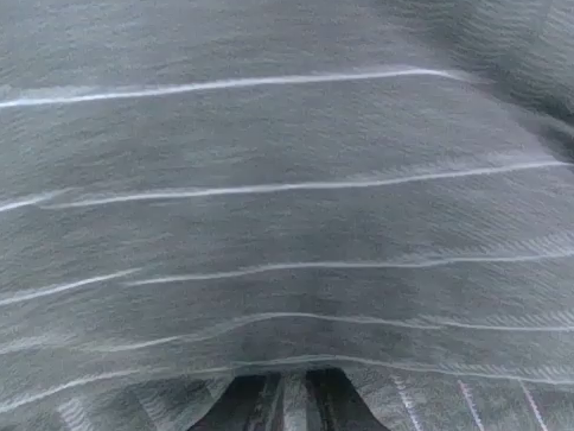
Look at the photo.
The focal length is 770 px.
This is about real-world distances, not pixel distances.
The estimated distance from point column 467, row 209 to point column 209, row 321 is 5.2 cm.
The distance from the camera to point column 209, row 321 is 14.2 cm.
The range from the camera to point column 511, row 154 is 14.2 cm.
Relative to the camera, point column 159, row 319 sits at a depth of 14.1 cm.
The camera sees point column 167, row 352 at a depth of 14.3 cm.
